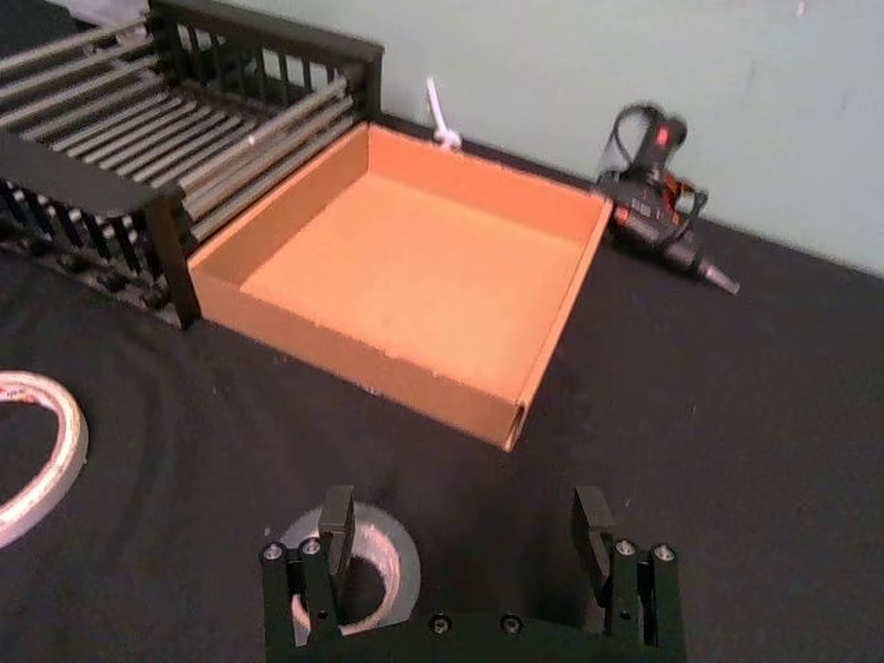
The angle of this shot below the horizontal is 46°.
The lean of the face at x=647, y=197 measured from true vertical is 68°.
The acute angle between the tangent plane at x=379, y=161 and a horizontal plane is 84°.
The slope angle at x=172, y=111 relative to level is 1°.
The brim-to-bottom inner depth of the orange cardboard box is 1.5 in.
